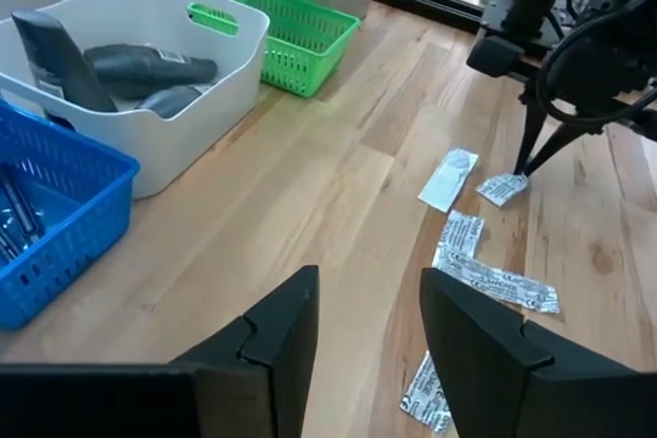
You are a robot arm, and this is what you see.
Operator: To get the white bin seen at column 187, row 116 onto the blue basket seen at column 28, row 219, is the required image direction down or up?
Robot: Down.
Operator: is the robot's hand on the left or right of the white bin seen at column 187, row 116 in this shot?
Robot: Right.
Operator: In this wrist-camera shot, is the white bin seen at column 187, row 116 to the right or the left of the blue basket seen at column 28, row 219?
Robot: Right.
